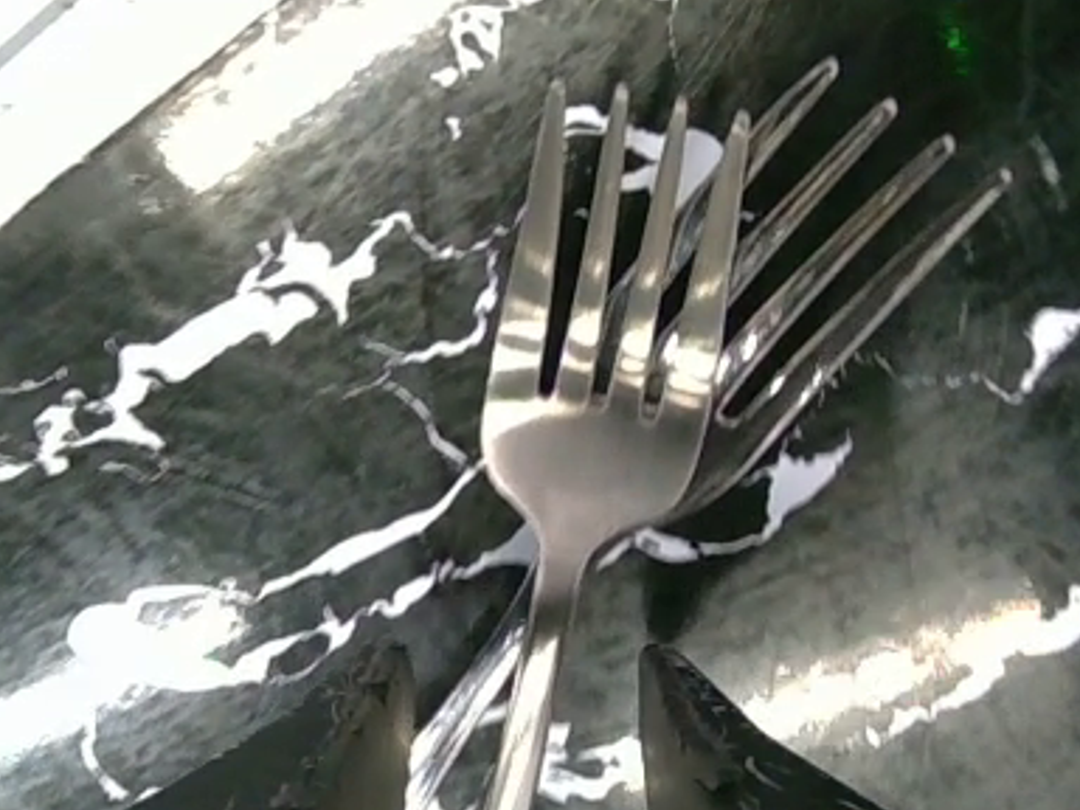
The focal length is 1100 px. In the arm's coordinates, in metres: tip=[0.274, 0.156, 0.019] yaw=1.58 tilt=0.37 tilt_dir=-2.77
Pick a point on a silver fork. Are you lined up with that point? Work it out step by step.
Silver fork: pixel (592, 462)
Spot straight below the gripper: (533, 657)
Gap right in the picture ~ 0.006 m
Gap up in the picture ~ 0.030 m
Picture right, in the arm's axes = (cos(yaw), sin(yaw)) = (cos(1.58), sin(1.58)) = (-0.009, 1.000)
Picture up, in the arm's axes = (-sin(yaw), cos(yaw)) = (-1.000, -0.009)
Move = gap right * picture right + gap up * picture up = 0.006 * (-0.009, 1.000) + 0.030 * (-1.000, -0.009) = (-0.030, 0.006) m
Target = tip + move = (0.274, 0.156) + (-0.030, 0.006) = (0.244, 0.162) m
Distance to move = sqrt((-0.030)**2 + 0.006**2) = 0.031 m
Lined up (within 0.02 m)? 0.031 >= 0.02, so no
